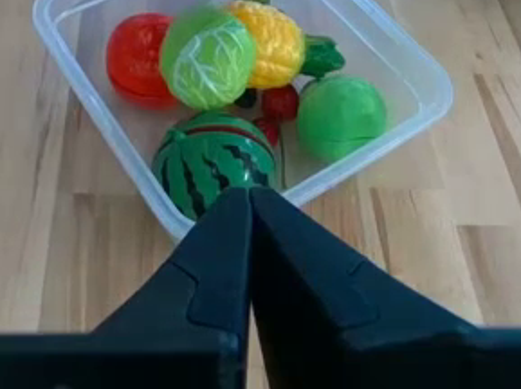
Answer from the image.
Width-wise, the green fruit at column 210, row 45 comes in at 47 millimeters.
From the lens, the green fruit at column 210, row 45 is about 285 millimeters away.
